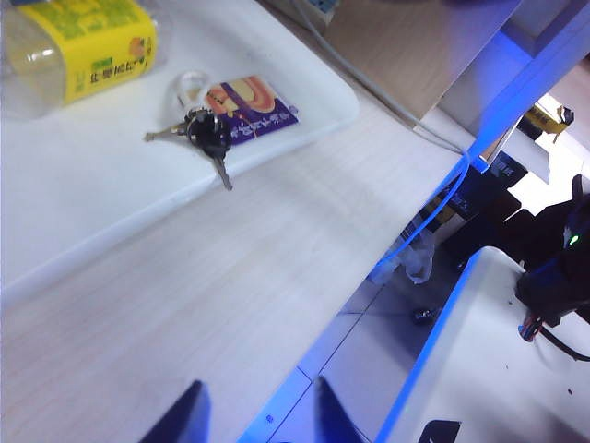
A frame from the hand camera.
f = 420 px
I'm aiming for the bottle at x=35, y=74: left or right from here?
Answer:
Left
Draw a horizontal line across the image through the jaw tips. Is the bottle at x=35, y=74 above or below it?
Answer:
Above
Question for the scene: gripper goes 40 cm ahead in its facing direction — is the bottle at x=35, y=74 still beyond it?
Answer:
Nope
